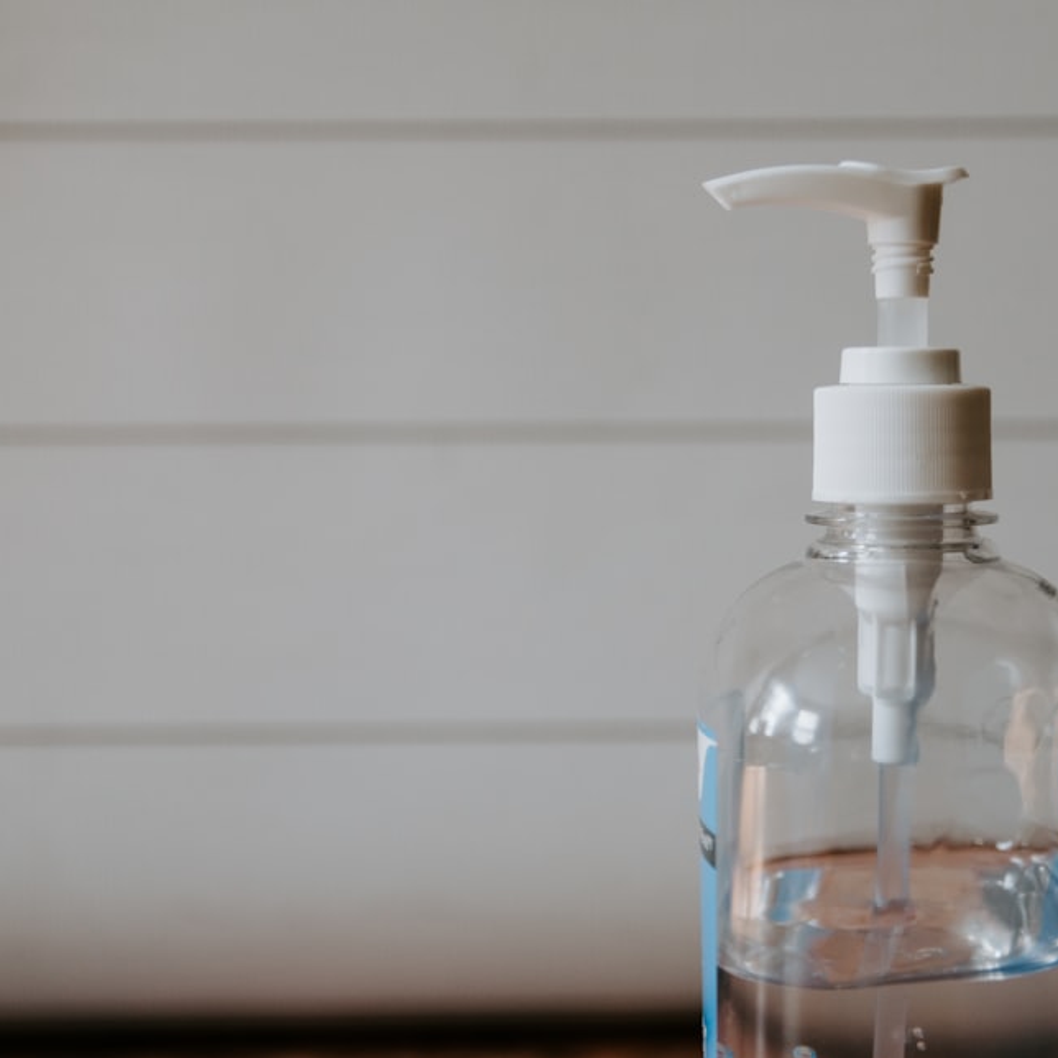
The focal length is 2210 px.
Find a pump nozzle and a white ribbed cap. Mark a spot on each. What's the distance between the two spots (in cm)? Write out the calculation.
Pump nozzle: at (868, 202), depth ≈ 39.6 cm
White ribbed cap: at (902, 431), depth ≈ 39.5 cm
Offset in the image plane ≈ 4.1 cm
Depth offset = 39.6 - 39.5 = 0.1 cm
Total distance = sqrt(offset in the image plane^2 + depth offset^2) = sqrt(4.1^2 + 0.1^2) = 4.1 cm
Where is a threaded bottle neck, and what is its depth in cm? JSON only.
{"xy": [897, 531], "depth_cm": 42.6}
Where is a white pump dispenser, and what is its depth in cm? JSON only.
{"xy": [887, 418], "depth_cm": 39.5}
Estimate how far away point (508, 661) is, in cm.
50.2
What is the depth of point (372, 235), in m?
0.49
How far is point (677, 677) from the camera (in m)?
0.50
